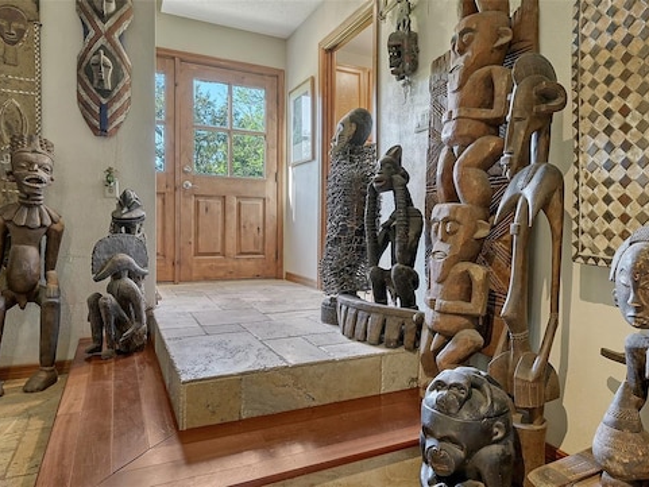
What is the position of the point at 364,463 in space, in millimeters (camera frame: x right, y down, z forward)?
(138, 742, 1514)

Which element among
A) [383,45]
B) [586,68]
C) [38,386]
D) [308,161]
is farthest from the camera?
[308,161]

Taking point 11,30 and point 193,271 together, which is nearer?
point 11,30

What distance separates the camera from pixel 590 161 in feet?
4.76

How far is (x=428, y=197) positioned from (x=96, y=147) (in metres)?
1.94

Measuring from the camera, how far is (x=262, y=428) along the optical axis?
1651mm

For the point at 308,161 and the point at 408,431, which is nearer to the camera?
the point at 408,431

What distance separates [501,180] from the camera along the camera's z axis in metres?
1.78

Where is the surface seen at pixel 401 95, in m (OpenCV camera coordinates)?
(0.46, -0.89, 2.69)

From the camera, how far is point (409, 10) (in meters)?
2.56

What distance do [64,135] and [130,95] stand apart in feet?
1.44

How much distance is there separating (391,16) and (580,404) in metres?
2.37

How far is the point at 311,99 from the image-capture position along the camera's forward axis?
4026 mm

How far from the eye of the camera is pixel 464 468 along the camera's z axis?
1206 millimetres

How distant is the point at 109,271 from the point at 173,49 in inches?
106

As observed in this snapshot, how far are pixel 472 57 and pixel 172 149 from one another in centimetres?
323

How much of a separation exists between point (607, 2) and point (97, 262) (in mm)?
2411

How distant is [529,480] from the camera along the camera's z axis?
112 cm

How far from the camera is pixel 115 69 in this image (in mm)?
2668

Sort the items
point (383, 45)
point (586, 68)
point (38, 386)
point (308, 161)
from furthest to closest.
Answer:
1. point (308, 161)
2. point (383, 45)
3. point (38, 386)
4. point (586, 68)

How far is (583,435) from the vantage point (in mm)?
1503

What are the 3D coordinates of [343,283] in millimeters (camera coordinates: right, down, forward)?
(104, 219, 2431)
